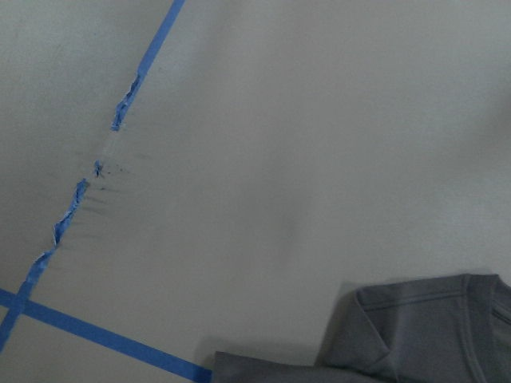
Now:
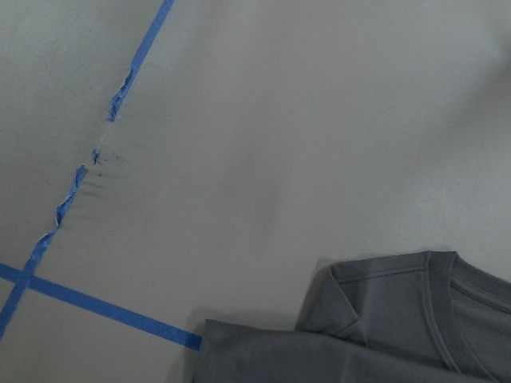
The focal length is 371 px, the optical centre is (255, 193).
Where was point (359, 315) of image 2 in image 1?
[389, 348]
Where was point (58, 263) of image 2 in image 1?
[56, 286]
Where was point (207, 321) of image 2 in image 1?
[217, 353]
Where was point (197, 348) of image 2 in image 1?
[207, 382]
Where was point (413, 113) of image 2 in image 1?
[444, 120]
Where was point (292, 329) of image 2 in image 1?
[313, 363]
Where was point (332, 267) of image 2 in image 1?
[358, 292]
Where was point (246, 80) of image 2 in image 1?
[260, 85]
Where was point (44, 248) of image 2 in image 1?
[40, 270]
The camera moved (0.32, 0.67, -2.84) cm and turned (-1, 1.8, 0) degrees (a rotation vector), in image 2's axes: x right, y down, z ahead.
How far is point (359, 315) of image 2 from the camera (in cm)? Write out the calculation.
Match in image 1: (389, 348)
Lens distortion: small
With the camera's turn undone = (389, 348) rotated by (1, -1.8, 0) degrees = (375, 339)
Shift in y = 339 - 315 = 24 px
Pixels from centre = 339 - 193 = 146 px
Depth = (focal length * move down - pixels from centre * move ahead) / shift = (371 * 0.67 - 146 * (-2.84)) / 24 = (248.57 - (-414.64)) / 24 = 663.21 / 24 = 27.6 cm
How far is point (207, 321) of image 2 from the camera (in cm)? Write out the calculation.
Match in image 1: (217, 353)
Lens distortion: small
With the camera's turn undone = (217, 353) rotated by (1, -1.8, 0) degrees = (206, 346)
Shift in y = 346 - 321 = 25 px
Pixels from centre = 346 - 193 = 153 px
Depth = (focal length * move down - pixels from centre * move ahead) / shift = (371 * 0.67 - 153 * (-2.84)) / 25 = (248.57 - (-434.52)) / 25 = 683.09 / 25 = 27.3 cm
